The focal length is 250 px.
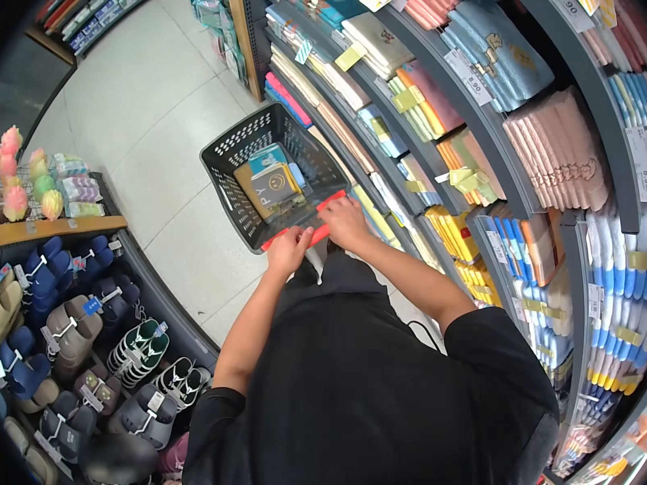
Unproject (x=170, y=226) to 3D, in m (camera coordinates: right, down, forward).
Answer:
(-1.008, -0.110, 1.406)

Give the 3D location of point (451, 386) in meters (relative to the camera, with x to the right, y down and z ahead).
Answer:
(0.124, 0.142, 0.190)

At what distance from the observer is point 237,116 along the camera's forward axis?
4.467ft

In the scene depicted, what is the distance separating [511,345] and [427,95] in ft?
1.563

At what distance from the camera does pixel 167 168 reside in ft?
4.462

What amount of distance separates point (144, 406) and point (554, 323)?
150.2 cm

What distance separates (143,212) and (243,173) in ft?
2.698

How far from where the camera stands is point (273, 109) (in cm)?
90.1

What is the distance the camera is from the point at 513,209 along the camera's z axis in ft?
1.150

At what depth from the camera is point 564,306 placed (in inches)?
14.98

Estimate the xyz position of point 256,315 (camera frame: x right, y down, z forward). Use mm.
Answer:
(-126, 135, 436)

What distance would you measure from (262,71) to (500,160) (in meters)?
1.165

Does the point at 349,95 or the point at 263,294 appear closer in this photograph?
the point at 263,294

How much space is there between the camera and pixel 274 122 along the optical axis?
1.015 m

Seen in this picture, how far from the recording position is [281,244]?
521mm

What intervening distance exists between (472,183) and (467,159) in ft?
0.185

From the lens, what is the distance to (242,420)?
8.85 inches

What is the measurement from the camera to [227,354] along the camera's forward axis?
38.7 cm

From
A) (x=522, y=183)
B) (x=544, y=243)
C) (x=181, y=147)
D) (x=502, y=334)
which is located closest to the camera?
(x=502, y=334)

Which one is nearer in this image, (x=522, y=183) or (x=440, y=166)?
(x=522, y=183)

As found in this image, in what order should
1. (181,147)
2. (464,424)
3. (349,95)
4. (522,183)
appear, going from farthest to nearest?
1. (181,147)
2. (349,95)
3. (522,183)
4. (464,424)

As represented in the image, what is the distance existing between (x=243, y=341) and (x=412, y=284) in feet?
1.058

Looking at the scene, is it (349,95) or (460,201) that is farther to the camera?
(349,95)
